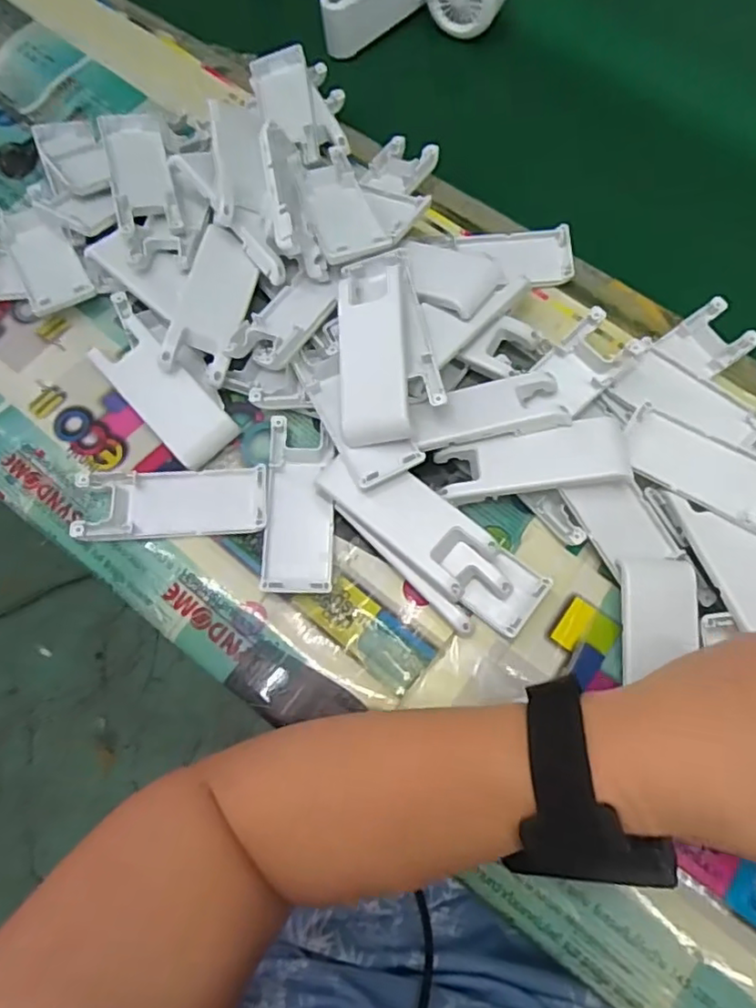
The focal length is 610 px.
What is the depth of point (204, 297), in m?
0.365
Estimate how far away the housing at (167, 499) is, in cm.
35.0
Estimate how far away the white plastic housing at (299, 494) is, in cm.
35.3
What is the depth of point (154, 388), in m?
0.360
